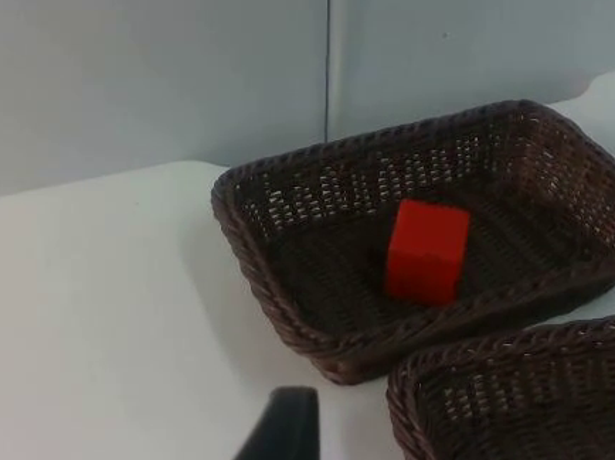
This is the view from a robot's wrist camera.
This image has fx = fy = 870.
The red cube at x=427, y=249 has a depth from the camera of 0.562 m.
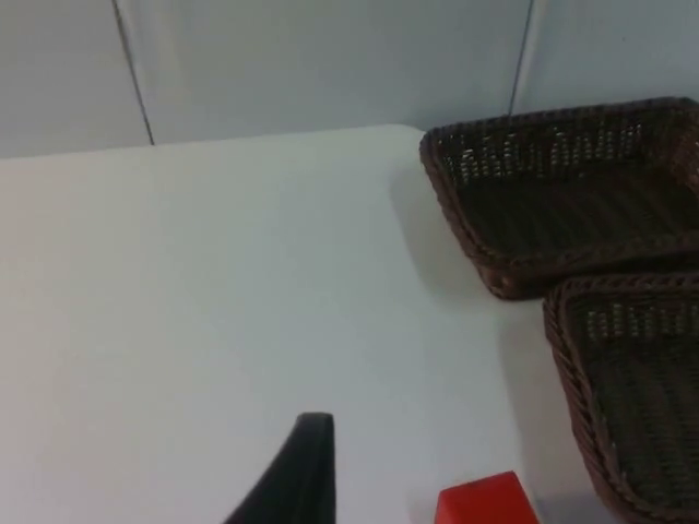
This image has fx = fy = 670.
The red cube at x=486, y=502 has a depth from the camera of 0.391 m.
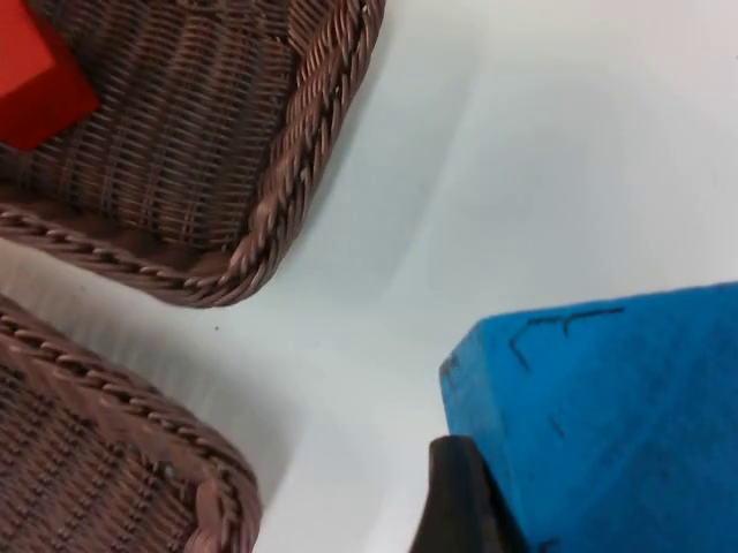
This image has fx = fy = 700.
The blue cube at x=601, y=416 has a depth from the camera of 0.092 m.
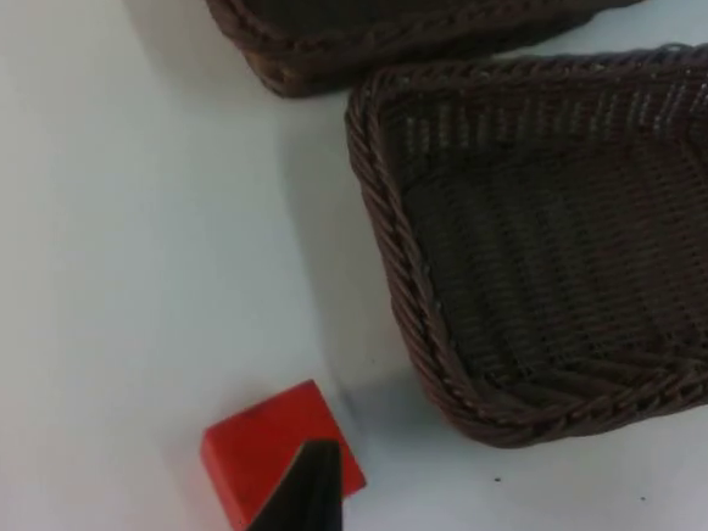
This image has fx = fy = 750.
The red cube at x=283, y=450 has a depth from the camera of 0.285 m.
